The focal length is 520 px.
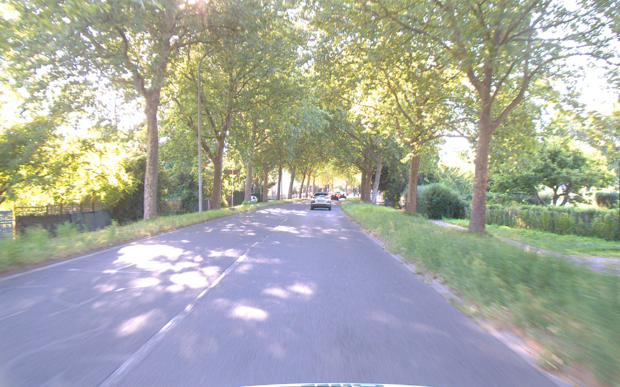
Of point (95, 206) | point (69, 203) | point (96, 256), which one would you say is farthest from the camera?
point (95, 206)

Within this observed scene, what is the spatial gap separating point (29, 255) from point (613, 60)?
19.0 m

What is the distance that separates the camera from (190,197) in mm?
54566

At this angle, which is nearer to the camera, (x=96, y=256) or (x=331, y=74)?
(x=96, y=256)

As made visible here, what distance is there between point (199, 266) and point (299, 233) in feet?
27.7

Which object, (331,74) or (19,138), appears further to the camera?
(331,74)

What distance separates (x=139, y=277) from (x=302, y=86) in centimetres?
2903

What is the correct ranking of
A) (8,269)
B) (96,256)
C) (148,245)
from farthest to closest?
1. (148,245)
2. (96,256)
3. (8,269)

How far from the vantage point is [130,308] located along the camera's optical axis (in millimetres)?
6748

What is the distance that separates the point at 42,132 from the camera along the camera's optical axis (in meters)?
26.1

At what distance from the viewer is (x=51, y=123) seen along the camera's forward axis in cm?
2502

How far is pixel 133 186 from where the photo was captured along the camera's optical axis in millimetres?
31953

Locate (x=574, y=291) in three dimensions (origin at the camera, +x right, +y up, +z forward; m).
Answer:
(2.89, -1.08, 5.82)

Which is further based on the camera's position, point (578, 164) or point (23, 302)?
point (578, 164)

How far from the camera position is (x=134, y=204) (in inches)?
1510

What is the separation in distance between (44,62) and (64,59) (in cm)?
74

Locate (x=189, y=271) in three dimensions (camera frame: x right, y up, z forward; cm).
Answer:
(-234, -145, 971)

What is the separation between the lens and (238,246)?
1419 cm

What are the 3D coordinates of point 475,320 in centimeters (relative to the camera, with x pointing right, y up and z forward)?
(193, -149, 628)

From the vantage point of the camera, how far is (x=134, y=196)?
3696cm

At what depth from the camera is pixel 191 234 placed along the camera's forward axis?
18008mm

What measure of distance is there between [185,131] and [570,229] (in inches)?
1007

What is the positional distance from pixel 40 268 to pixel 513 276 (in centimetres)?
863
